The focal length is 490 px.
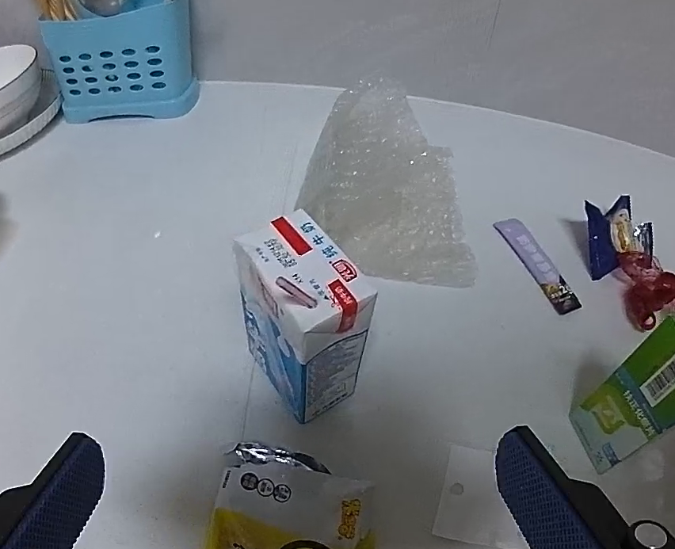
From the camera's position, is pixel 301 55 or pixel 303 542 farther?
pixel 301 55

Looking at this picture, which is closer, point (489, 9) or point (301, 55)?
point (489, 9)

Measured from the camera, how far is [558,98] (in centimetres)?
52.3

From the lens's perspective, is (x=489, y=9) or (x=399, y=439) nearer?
(x=399, y=439)

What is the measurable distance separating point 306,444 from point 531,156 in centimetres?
39.4

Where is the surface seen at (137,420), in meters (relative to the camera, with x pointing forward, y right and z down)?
(0.277, -0.125, 0.091)

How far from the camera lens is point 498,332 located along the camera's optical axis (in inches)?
13.57

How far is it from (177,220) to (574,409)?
34.2 centimetres

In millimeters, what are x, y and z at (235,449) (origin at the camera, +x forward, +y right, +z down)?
(259, -57, 99)

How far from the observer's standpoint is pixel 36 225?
1.234ft

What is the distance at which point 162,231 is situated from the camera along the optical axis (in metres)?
0.380

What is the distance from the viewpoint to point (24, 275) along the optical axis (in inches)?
13.39

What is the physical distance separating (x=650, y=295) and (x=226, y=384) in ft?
1.151

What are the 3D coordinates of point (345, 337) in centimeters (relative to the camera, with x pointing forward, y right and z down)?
(23.4, 0.4, 3.1)

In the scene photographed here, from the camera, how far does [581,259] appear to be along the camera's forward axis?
15.88 inches

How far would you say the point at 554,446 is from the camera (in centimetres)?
28.9

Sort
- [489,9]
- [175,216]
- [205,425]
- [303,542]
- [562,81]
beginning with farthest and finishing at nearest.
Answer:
[562,81]
[489,9]
[175,216]
[205,425]
[303,542]

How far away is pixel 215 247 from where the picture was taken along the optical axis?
373 millimetres

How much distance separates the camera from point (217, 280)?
35.3 cm

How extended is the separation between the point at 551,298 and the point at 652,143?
37.4 cm

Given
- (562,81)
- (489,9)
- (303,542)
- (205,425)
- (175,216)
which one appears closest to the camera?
(303,542)

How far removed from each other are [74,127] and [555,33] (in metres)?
0.551

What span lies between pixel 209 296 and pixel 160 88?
263mm
